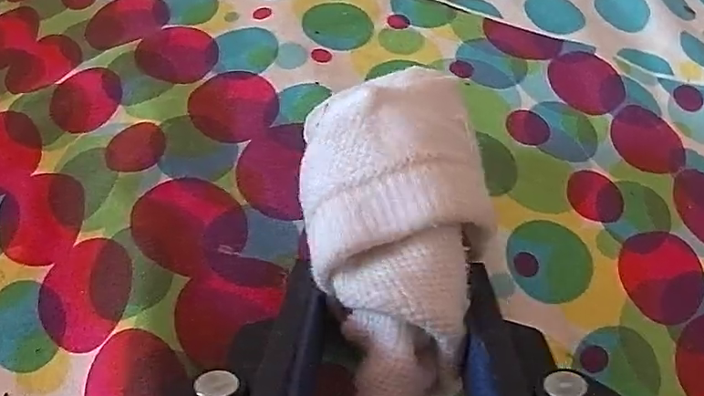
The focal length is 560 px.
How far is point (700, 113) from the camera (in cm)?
18.1
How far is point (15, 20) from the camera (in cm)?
18.0
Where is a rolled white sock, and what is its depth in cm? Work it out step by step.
Pixel: (390, 174)
Opposite edges: (311, 262), (494, 218)
Span in the image = sqrt((494 - 311)**2 + (262 - 218)**2) = 188 px
True span ~ 3.7 cm
Depth = focal length * true span / span in the image = 560 * 3.7 / 188 = 11.0 cm
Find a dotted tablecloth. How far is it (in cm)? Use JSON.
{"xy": [25, 229], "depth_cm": 12.9}
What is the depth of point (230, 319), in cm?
12.2
